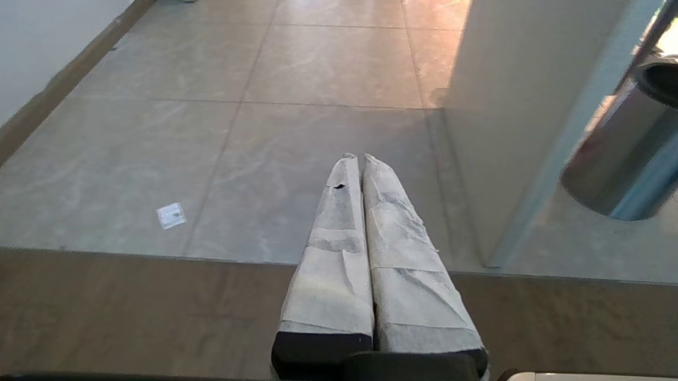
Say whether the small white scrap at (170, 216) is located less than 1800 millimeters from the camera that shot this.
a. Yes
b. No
a. Yes
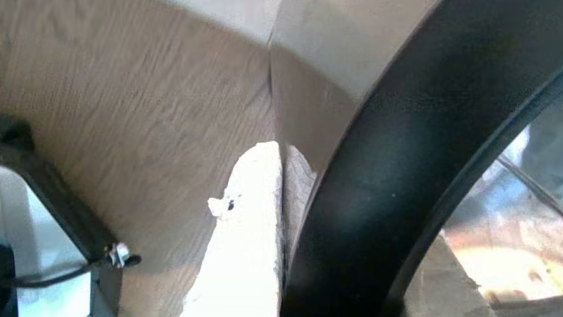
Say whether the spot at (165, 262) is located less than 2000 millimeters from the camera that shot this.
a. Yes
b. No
a. Yes
